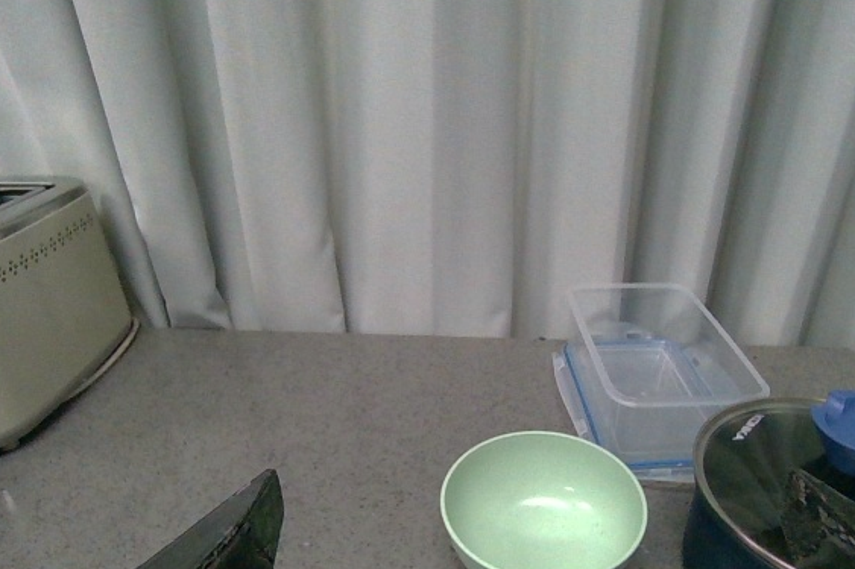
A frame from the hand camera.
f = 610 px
(1) For a straight-on approach to the green bowl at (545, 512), what lateral and vertical repositioning does the gripper need first? (Unit: inches) Reply in plain English.
Solution: Jog 1.8 inches right and 10.1 inches down.
(2) how far till the fingertips are even with the green bowl
(Unit: inches) Reply in plain English.
Solution: Around 9.8 inches to go.
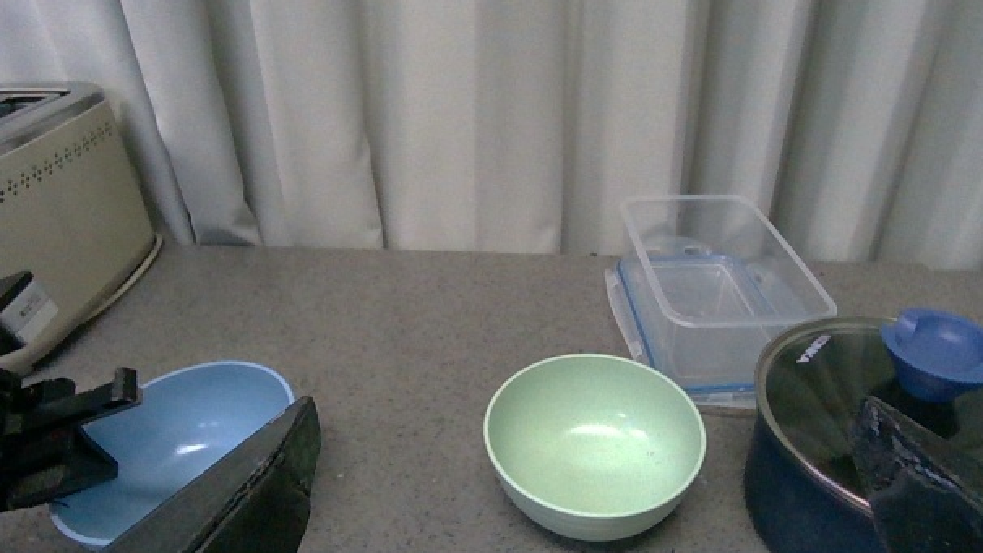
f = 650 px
(3) For a straight-on approach to the green bowl at (592, 437), what lateral and vertical repositioning does the gripper need first? (Unit: inches) Reply in plain English.
Solution: Jog 1.6 inches right and 10.0 inches down.
(4) how far till the fingertips are even with the blue bowl at (200, 409)
(Unit: inches) Reply in plain English.
Solution: Around 9.8 inches to go.
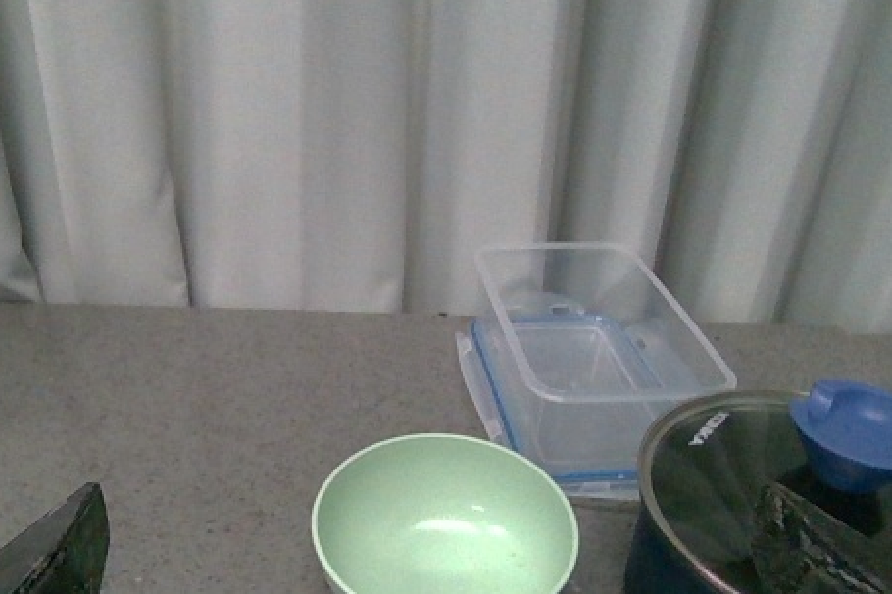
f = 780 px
(5) For a straight-on approach to the green bowl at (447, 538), what lateral and vertical repositioning does the gripper need first? (Unit: inches) Reply in plain English.
Solution: Jog 1.8 inches right and 10.1 inches down.
(6) how far till the fingertips are even with the green bowl
(Unit: inches) Reply in plain English.
Solution: Around 9.8 inches to go.
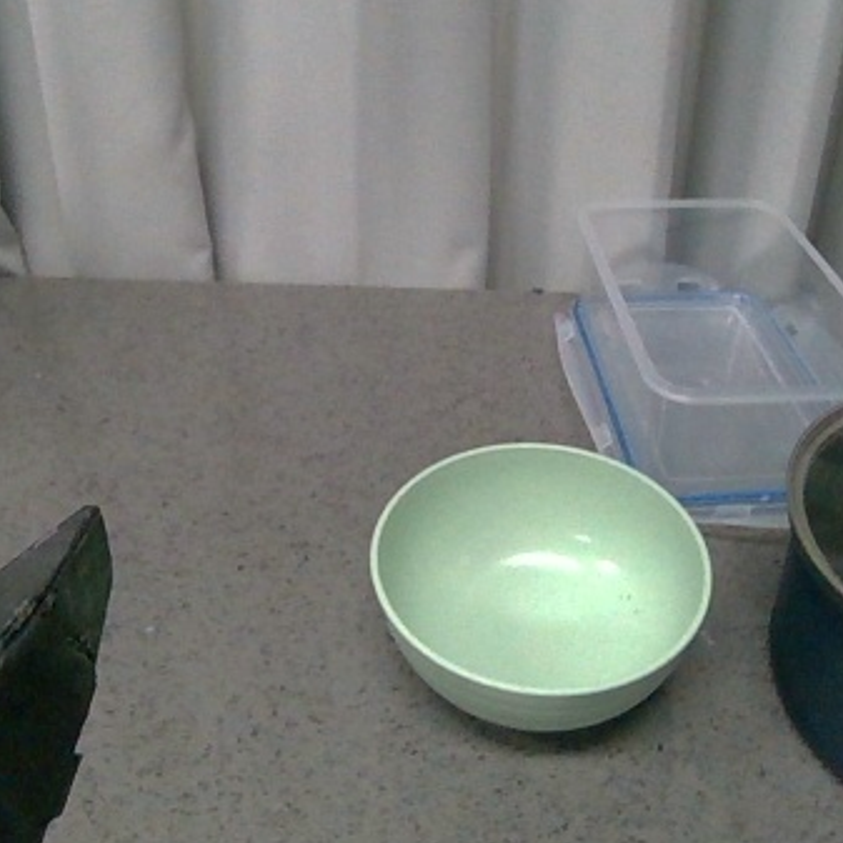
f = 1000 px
(7) For a straight-on approach to the green bowl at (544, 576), what lateral and vertical repositioning does the gripper need first? (Unit: inches) Reply in plain English.
Solution: Jog 1.8 inches right and 10.1 inches down.
(8) how far till the fingertips are even with the green bowl
(Unit: inches) Reply in plain English.
Solution: Around 9.8 inches to go.
